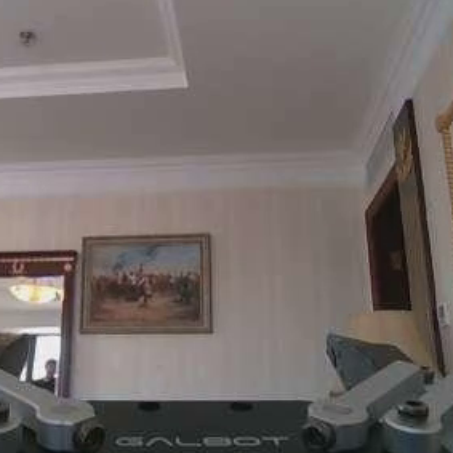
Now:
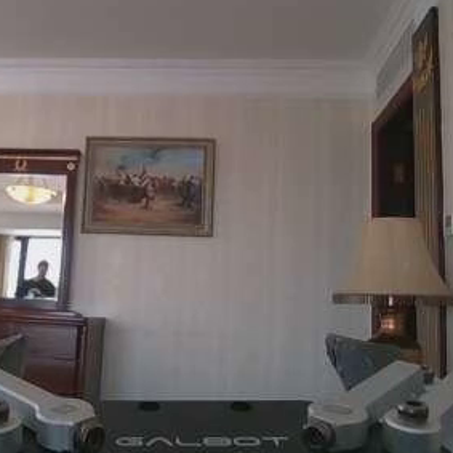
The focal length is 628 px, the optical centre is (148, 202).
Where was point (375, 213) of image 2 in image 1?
[375, 303]
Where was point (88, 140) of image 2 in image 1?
[85, 240]
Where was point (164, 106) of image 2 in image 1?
[158, 203]
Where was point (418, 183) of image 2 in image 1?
[411, 272]
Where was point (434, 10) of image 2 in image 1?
[409, 101]
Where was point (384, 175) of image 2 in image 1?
[382, 263]
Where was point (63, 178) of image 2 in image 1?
[60, 279]
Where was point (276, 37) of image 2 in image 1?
[263, 132]
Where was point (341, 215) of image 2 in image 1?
[342, 305]
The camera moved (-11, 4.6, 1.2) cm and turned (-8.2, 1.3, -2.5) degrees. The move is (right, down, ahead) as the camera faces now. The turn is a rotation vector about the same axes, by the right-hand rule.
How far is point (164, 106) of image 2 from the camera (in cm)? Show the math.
In image 1: (158, 203)
Lens distortion: small
With the camera's turn undone = (158, 203) rotated by (8.2, -1.3, 2.5) degrees = (146, 113)
Parallax in x = 146 - 164 = -18 px
Pixels from centre = 146 - 148 = -2 px
Depth = (focal length * move right - pixels from centre * move ahead) / parallax = (628 * (-11) - (-2) * 1.2) / (-18) = (-6908 - (-2.4)) / (-18) = -6905.6 / (-18) = 383.6 cm
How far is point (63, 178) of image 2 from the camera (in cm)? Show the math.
In image 1: (60, 279)
Lens distortion: small
With the camera's turn undone = (60, 279) rotated by (8.2, -1.3, 2.5) degrees = (45, 185)
Parallax in x = 45 - 63 = -18 px
Pixels from centre = 45 - 148 = -103 px
Depth = (focal length * move right - pixels from centre * move ahead) / parallax = (628 * (-11) - (-103) * 1.2) / (-18) = (-6908 - (-123.6)) / (-18) = -6784.4 / (-18) = 376.9 cm
